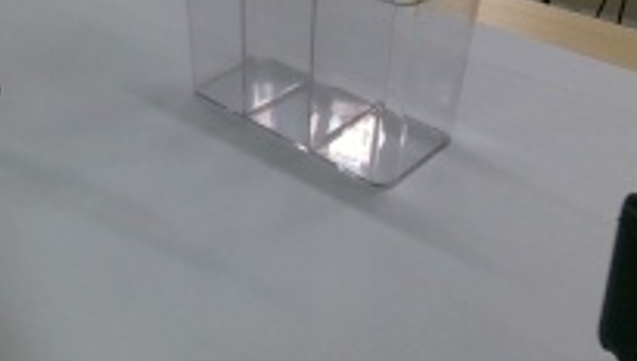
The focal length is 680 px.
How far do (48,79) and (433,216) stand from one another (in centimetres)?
22.6

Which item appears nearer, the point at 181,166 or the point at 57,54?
the point at 181,166

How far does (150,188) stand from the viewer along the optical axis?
0.294 m

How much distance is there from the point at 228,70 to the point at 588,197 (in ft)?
0.558

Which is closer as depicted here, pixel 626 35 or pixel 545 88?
pixel 545 88

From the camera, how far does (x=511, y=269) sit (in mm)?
268

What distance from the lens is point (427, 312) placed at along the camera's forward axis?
24.7 centimetres

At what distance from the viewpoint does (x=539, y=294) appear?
0.258 metres

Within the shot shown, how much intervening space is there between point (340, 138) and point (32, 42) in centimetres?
22.5

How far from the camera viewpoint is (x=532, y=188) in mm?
308

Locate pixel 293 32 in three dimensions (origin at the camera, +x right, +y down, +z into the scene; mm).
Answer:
(-11, -63, 288)

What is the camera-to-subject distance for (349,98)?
28.6cm

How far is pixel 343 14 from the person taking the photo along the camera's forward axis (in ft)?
0.873

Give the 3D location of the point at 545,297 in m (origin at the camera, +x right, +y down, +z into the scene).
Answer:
(0.079, 0.042, 0.258)

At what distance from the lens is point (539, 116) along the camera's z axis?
1.162ft

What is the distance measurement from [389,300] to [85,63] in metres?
0.236

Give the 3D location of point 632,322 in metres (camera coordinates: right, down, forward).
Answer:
(0.039, 0.018, 0.093)

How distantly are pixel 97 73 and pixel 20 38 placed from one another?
0.251ft

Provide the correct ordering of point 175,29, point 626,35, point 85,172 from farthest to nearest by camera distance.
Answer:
point 626,35
point 175,29
point 85,172

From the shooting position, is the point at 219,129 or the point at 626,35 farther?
the point at 626,35

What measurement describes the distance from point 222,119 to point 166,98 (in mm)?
38

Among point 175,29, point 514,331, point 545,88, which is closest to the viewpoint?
point 514,331

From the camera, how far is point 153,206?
28.4 centimetres
